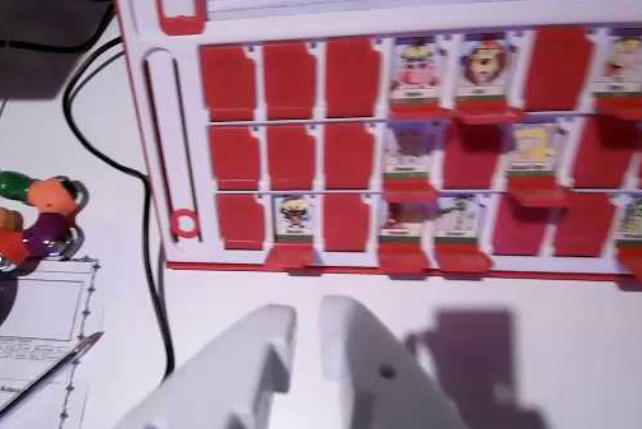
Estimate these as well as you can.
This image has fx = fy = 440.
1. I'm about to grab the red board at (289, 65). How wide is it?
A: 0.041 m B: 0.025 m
B
